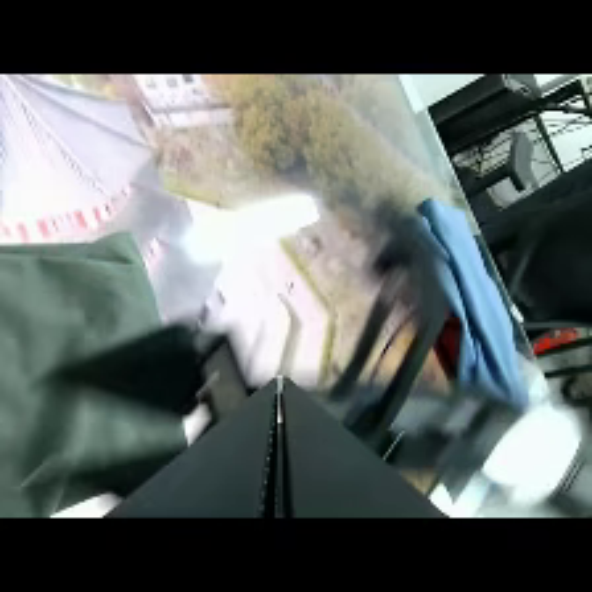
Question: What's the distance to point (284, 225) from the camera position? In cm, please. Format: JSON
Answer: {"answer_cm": 71.3}

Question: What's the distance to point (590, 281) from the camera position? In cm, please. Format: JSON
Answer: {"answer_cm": 156.2}

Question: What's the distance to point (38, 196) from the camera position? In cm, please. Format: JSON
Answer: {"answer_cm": 49.8}

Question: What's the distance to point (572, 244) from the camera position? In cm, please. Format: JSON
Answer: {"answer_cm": 153.4}

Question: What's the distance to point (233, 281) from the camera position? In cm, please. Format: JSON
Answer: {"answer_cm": 62.8}

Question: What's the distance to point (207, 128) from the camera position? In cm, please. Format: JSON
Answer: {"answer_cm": 66.9}

